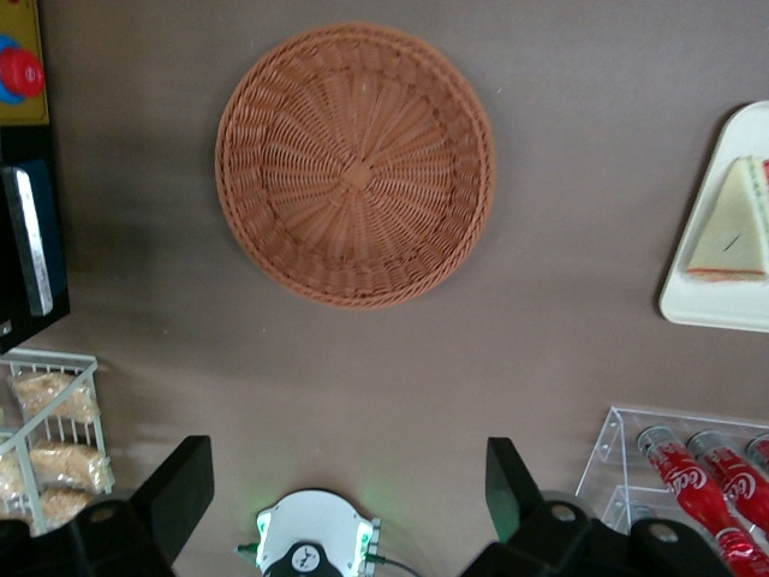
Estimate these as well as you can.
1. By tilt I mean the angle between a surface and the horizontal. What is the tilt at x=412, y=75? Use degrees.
Around 60°
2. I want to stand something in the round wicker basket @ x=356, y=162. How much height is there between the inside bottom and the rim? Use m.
Around 0.04 metres
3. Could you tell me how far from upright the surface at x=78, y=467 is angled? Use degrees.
Around 80°
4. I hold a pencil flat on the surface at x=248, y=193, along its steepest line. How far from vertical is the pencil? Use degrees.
Around 36°
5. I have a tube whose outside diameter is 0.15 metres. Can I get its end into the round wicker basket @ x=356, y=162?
Yes
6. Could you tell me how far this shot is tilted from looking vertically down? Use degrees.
Around 23°
